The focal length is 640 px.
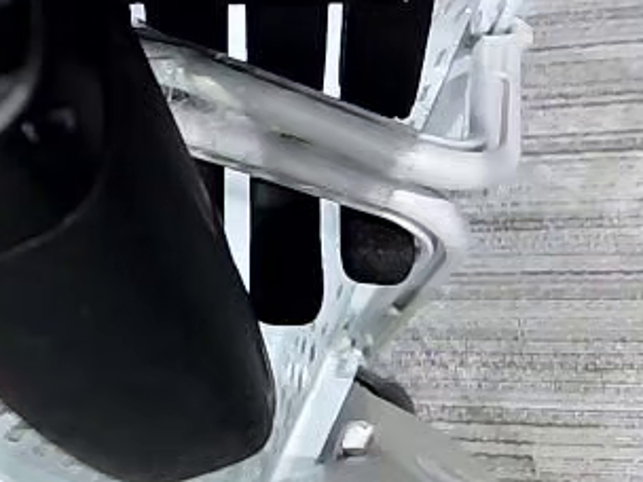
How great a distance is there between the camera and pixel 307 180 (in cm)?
10.5

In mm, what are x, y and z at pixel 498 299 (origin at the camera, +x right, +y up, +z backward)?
(159, -52, -613)

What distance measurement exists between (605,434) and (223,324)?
0.600 metres

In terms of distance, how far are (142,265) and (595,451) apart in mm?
617

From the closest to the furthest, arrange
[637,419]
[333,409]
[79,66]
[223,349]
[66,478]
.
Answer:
[79,66] < [223,349] < [333,409] < [66,478] < [637,419]

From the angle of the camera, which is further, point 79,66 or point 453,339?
point 453,339

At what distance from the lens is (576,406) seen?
0.601 meters

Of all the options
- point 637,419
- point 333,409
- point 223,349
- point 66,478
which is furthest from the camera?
point 637,419

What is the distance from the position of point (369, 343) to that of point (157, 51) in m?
0.103

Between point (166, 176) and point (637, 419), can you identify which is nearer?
point (166, 176)

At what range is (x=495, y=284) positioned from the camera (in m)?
0.613

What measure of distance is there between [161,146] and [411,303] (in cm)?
8.7

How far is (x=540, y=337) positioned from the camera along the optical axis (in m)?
0.607

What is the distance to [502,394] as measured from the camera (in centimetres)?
60.6

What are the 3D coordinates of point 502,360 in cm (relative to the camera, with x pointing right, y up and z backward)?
(16.0, -10.7, -60.8)

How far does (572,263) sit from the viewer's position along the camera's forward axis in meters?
0.610

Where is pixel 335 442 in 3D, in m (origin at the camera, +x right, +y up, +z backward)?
(0.004, -0.070, -0.230)

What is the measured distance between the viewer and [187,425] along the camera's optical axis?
0.084 m

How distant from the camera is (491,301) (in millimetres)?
613

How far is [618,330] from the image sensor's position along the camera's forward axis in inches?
23.75

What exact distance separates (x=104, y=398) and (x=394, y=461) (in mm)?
179
